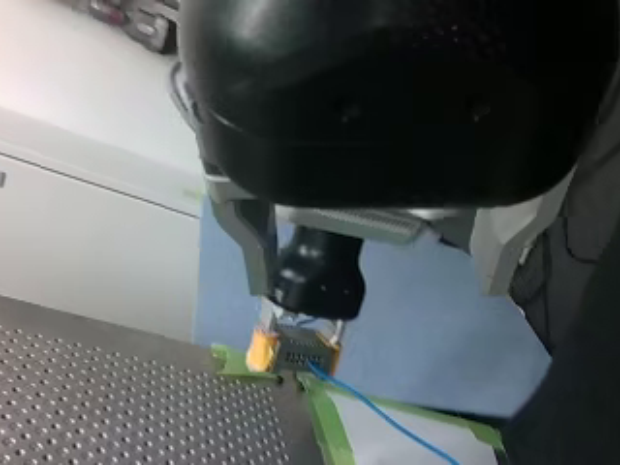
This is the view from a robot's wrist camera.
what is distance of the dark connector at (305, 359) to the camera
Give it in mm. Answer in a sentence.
The camera is separated from the dark connector at (305, 359) by 412 millimetres.
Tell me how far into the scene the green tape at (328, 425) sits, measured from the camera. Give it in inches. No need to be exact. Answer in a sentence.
In this image, the depth of the green tape at (328, 425) is roughly 27 inches.
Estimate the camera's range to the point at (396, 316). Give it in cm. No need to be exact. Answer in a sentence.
From the viewpoint of this photo, the point at (396, 316) is 101 centimetres away.
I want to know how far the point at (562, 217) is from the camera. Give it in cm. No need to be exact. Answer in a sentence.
The camera is separated from the point at (562, 217) by 116 centimetres.
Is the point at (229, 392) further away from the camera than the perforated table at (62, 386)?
Yes
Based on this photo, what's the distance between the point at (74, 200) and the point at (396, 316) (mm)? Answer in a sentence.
The 3D distance between the point at (74, 200) and the point at (396, 316) comes to 620 millimetres.
